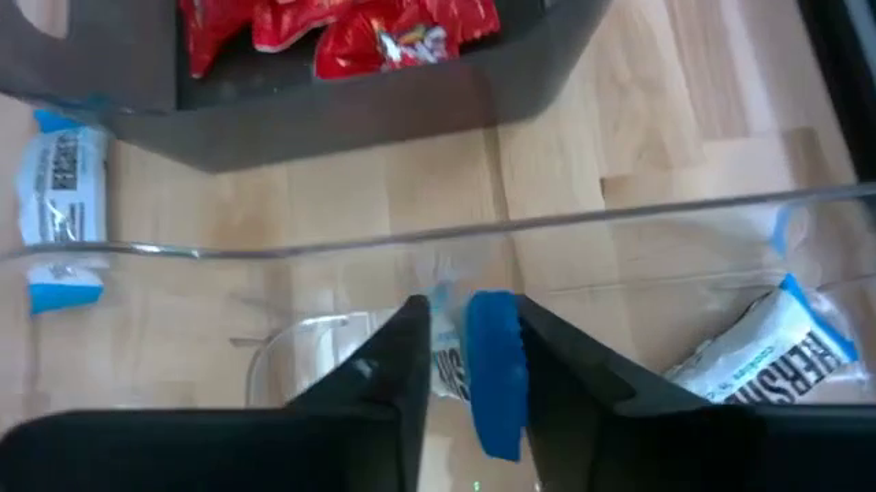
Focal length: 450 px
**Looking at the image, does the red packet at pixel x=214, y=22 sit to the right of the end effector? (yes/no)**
No

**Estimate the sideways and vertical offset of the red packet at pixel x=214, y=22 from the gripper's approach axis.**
Left: 10.8 cm, then up: 7.8 cm

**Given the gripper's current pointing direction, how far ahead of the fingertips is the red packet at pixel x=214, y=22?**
Approximately 11.8 cm

